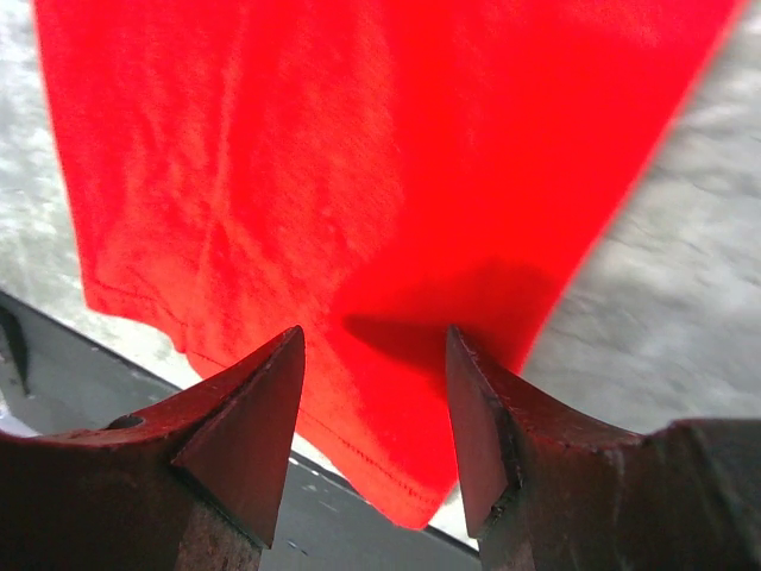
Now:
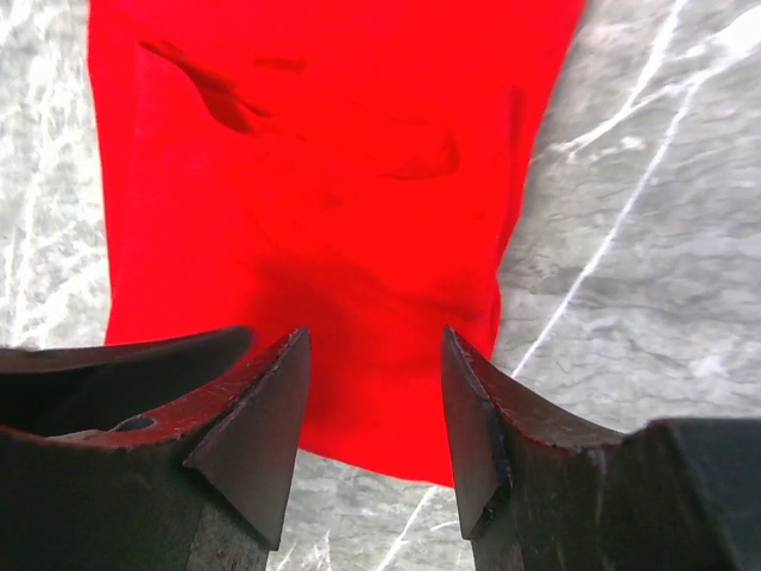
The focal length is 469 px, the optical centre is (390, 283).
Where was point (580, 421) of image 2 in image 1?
on the gripper
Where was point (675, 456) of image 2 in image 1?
on the gripper
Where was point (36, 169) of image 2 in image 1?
out of view
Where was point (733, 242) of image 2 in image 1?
out of view
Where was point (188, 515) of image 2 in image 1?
on the gripper
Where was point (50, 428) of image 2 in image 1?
moved
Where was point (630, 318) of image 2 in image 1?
out of view
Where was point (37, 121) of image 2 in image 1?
out of view
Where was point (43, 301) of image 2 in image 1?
out of view
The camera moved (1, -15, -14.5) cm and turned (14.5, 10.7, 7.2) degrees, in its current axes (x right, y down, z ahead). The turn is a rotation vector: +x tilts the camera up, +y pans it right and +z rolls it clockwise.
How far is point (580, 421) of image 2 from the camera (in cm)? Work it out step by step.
Same point in image 1: it moves with the camera, so can't triangulate
Depth ≈ 7.8 cm
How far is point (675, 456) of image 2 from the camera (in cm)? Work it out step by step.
Same point in image 1: it moves with the camera, so can't triangulate
Depth ≈ 3.2 cm
